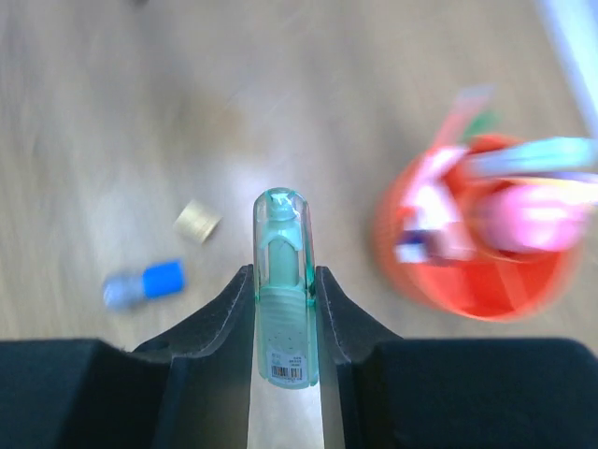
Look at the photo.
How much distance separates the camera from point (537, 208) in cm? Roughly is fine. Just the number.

23

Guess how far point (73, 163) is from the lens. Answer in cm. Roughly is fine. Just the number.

36

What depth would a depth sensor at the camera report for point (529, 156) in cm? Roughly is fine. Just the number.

28

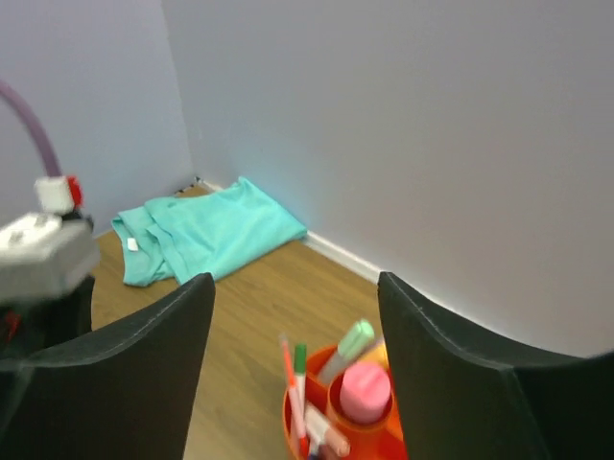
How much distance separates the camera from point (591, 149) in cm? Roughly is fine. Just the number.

37

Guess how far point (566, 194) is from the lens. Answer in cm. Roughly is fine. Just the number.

41

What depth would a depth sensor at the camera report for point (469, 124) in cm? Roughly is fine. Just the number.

44

